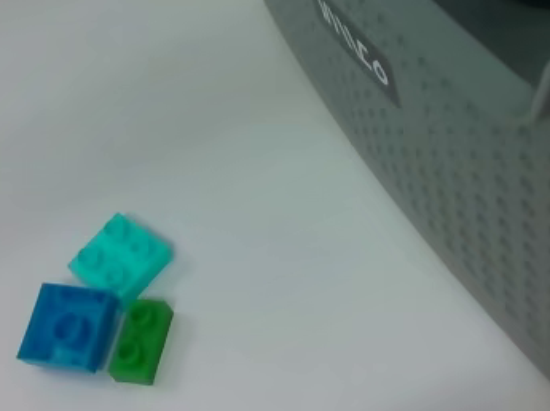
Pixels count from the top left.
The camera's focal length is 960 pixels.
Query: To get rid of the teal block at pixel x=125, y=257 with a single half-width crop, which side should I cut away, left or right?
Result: Left.
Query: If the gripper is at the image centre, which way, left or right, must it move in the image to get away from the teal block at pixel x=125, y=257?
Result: Right.
